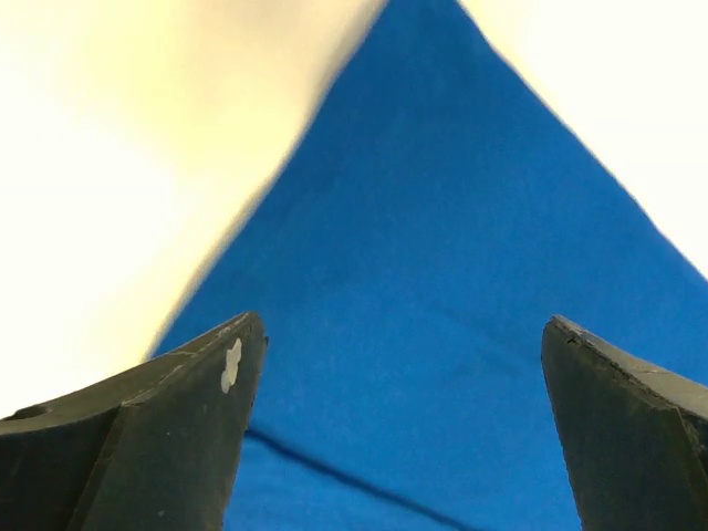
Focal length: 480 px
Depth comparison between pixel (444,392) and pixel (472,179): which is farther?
pixel (444,392)
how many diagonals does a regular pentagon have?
a regular pentagon has five diagonals.
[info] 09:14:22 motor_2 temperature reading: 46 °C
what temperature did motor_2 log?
46 °c
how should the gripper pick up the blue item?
pinch a fold or an edge of it between the fingers and lift slowly.
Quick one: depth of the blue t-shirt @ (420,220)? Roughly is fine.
around 23 centimetres
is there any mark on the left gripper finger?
yes, there's a small pale worn-looking patch near its tip.
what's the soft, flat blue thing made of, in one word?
fabric
